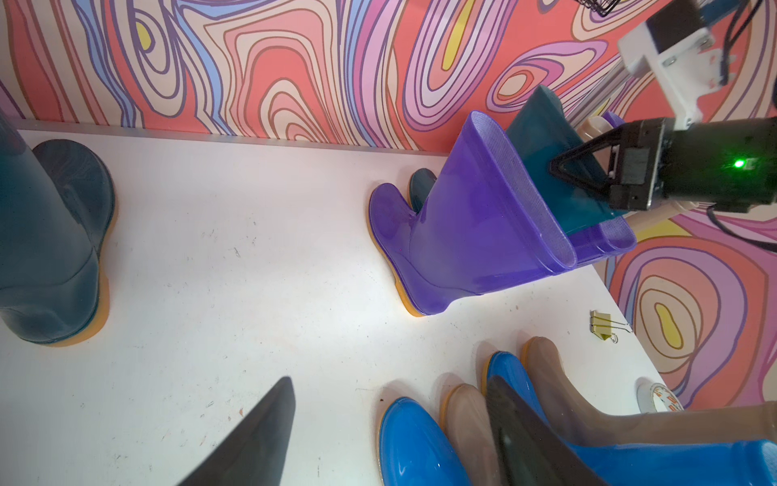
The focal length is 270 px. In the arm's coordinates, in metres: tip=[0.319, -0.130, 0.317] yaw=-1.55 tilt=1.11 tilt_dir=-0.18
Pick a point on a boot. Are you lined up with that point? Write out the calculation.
Boot: pixel (484, 240)
Where the gripper would land, going straight down: (297, 426)
Offset right in the image: about 0.142 m
Offset up in the image: about 0.151 m
Image right, in the arm's axes = (cos(yaw), sin(yaw)) = (cos(-1.55), sin(-1.55)) = (0.021, -1.000)
Image up, in the arm's axes = (-sin(yaw), cos(yaw)) = (1.000, 0.021)
Move = offset right * image right + offset up * image up = 0.142 * (0.021, -1.000) + 0.151 * (1.000, 0.021) = (0.154, -0.139) m
Goal = tip + move = (0.319, -0.130) + (0.154, -0.139) = (0.473, -0.269) m
Length of the move = sqrt(0.154^2 + (-0.139)^2) = 0.207 m
Lined up (within 0.02 m)? 0.207 >= 0.02, so no
